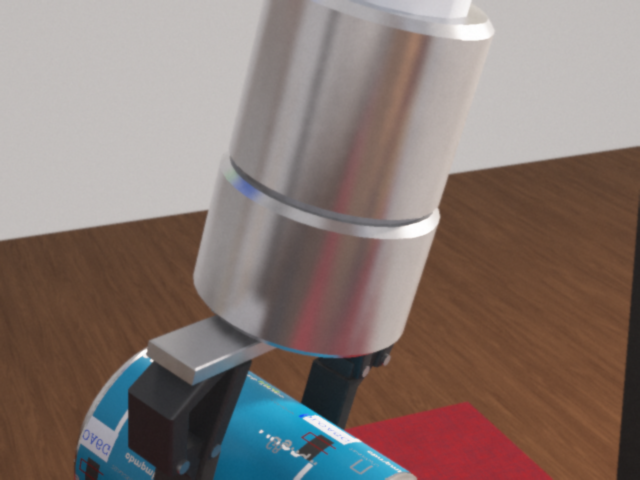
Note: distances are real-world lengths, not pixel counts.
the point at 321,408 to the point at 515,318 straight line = 295 centimetres
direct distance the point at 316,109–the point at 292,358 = 282 centimetres
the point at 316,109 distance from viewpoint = 32 centimetres
